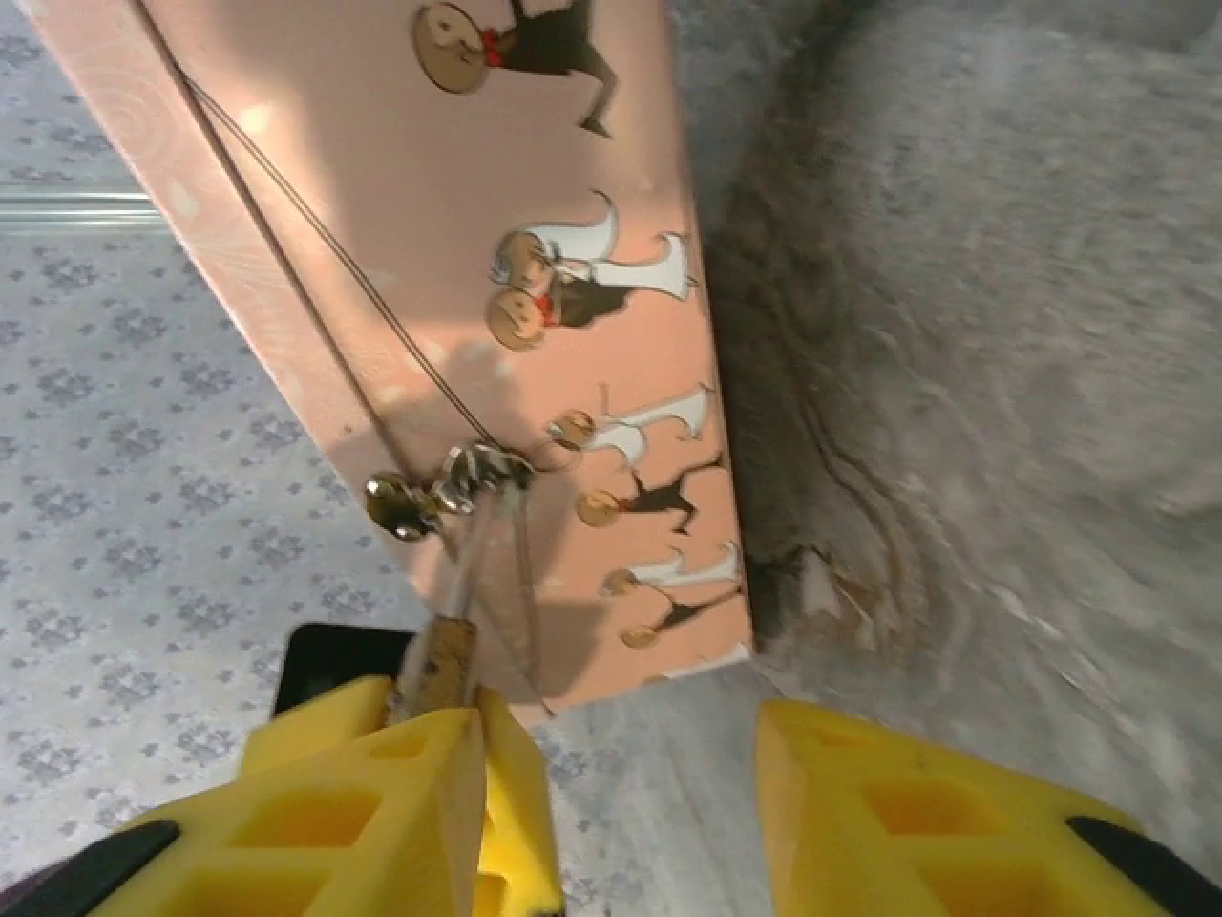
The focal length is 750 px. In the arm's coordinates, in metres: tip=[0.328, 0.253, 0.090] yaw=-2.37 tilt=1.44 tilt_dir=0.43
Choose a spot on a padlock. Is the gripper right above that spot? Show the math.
Padlock: pixel (398, 507)
Where the gripper would land: (1131, 696)
Error right in the image ≈ -0.083 m
Error up in the image ≈ 0.018 m
Image right, in the arm's axes = (cos(yaw), sin(yaw)) = (cos(-2.37), sin(-2.37)) = (-0.717, -0.697)
Image up, in the arm's axes = (-sin(yaw), cos(yaw)) = (0.697, -0.717)
Move = error right × image right + error up × image up = -0.083 × (-0.717, -0.697) + 0.018 × (0.697, -0.717) = (0.072, 0.045) m
New position = tip + move = (0.328, 0.253) + (0.072, 0.045) = (0.400, 0.298) m
Length of the move = √(0.072² + 0.045²) = 0.085 m
Lined up (within 0.02 m)? 0.085 ≥ 0.02, so no
